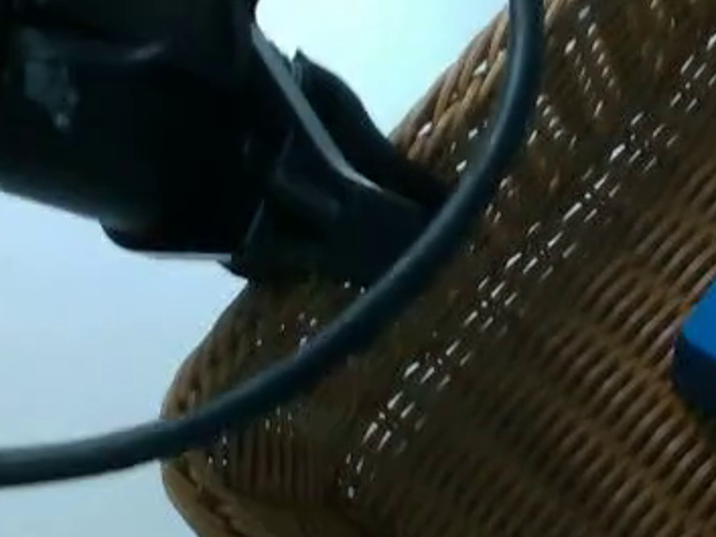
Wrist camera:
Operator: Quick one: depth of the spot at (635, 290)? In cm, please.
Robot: 39.0
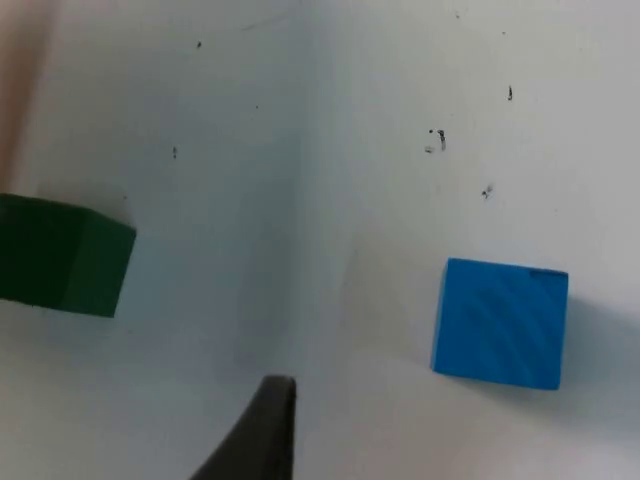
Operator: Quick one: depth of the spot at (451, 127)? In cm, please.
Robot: 32.2
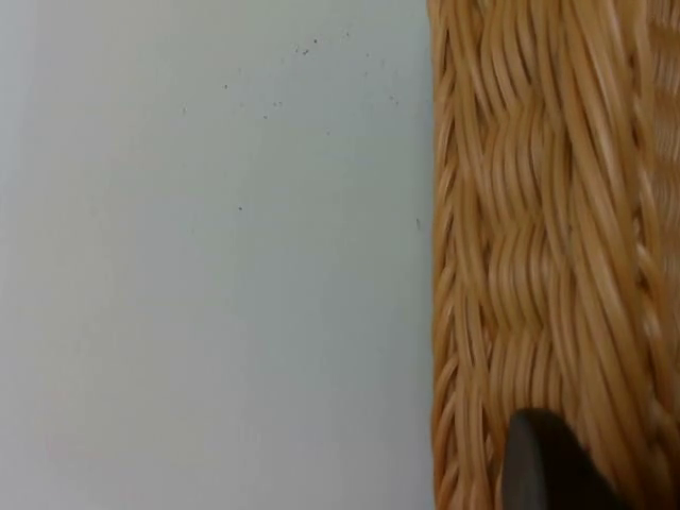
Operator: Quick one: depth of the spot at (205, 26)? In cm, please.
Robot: 23.1
